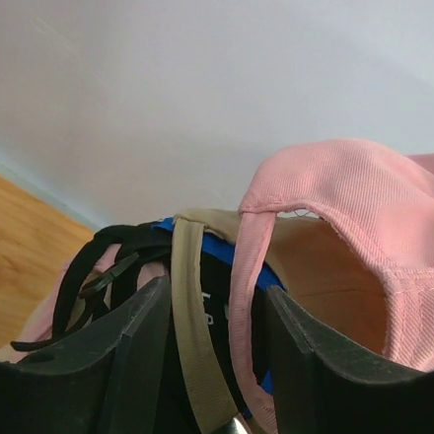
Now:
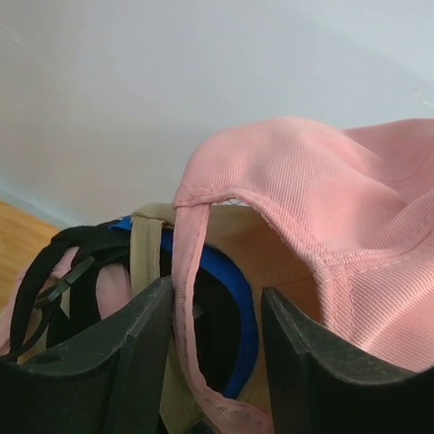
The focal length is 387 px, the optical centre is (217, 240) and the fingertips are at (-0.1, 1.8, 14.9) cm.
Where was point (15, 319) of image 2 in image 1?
[58, 306]
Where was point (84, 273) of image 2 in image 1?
[128, 268]
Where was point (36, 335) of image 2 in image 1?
[80, 323]
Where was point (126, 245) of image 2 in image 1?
[169, 244]
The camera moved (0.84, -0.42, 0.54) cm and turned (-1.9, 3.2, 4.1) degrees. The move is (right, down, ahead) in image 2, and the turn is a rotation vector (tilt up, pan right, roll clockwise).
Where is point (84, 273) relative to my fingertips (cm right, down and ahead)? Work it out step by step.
Same point in image 1: (128, 268)
Lens distortion: small
Without the rotation = (128, 268) rotated by (1.9, -3.2, -4.1) degrees = (107, 263)
Disparity in x = 107 - 84 = 23 px
Pixels from centre = 107 - 217 = -110 px
Depth = (focal length · move right - pixels from centre · move ahead) / disparity = (387 · 0.84 - (-110) · 0.54) / 23 = (325.08 - (-59.4)) / 23 = 384.48 / 23 = 16.7 cm
Right of the camera = (x - centre x) · depth / focal length = (84 - 217) · 16.7 / 387 = -5.7 cm
Down from the camera = (y - centre y) · depth / focal length = (273 - 240) · 16.7 / 387 = 1.4 cm
From the fingertips = (right, down, depth) - fingertips = (-5.7, 1.4, 16.7) - (-0.1, 1.8, 14.9) = (-5.6, -0.4, 1.8) cm
Would the fingertips close on that exact spot? no
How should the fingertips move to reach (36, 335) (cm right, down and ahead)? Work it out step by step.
Same point in image 1: (80, 323)
Lens distortion: small
Without the rotation = (80, 323) rotated by (1.9, -3.2, -4.1) degrees = (62, 322)
Disparity in x = 62 - 36 = 26 px
Pixels from centre = 62 - 217 = -155 px
Depth = (focal length · move right - pixels from centre · move ahead) / disparity = (387 · 0.84 - (-155) · 0.54) / 26 = (325.08 - (-83.7)) / 26 = 408.78 / 26 = 15.7 cm
Right of the camera = (x - centre x) · depth / focal length = (36 - 217) · 15.7 / 387 = -7.3 cm
Down from the camera = (y - centre y) · depth / focal length = (335 - 240) · 15.7 / 387 = 3.9 cm
From the fingertips = (right, down, depth) - fingertips = (-7.3, 3.9, 15.7) - (-0.1, 1.8, 14.9) = (-7.2, 2.1, 0.8) cm
Would the fingertips close on that exact spot? no
